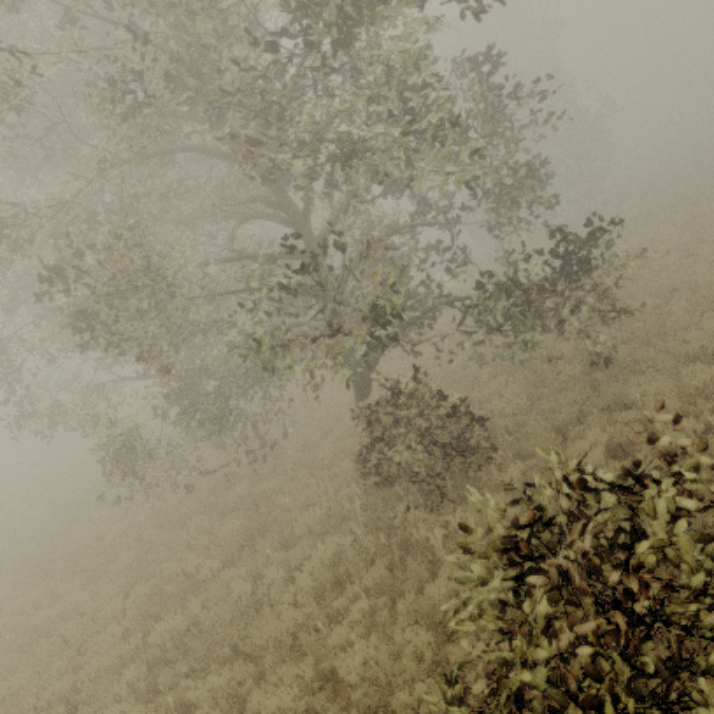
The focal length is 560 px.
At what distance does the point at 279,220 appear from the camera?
515 inches

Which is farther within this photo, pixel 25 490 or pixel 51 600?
pixel 25 490

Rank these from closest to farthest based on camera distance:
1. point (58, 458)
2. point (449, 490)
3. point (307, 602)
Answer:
1. point (307, 602)
2. point (449, 490)
3. point (58, 458)

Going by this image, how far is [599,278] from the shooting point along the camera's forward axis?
38.6 feet

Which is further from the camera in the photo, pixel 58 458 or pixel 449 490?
pixel 58 458

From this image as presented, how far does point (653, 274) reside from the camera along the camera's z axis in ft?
61.4

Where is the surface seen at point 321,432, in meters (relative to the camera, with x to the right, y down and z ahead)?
(-1.15, 2.22, 18.03)

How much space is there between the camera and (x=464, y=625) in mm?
4507

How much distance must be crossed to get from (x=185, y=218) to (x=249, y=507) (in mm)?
7711

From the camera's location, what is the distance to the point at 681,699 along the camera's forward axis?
3801 mm

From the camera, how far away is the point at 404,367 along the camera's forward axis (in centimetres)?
2026

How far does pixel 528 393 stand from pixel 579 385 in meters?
1.34

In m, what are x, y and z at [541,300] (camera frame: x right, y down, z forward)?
(3.50, -1.14, 10.90)

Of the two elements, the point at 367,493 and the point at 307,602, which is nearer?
the point at 307,602

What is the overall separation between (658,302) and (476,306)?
7841 millimetres

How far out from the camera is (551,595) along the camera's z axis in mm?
3876

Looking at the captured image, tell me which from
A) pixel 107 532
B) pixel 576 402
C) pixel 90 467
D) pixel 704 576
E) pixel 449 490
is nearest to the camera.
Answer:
pixel 704 576

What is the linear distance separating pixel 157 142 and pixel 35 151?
145 inches

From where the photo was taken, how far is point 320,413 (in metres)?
19.7

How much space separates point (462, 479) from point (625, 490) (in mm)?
7116

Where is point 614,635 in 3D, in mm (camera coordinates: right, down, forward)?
(1516, 1614, 3710)

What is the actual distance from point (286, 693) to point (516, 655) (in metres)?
5.09
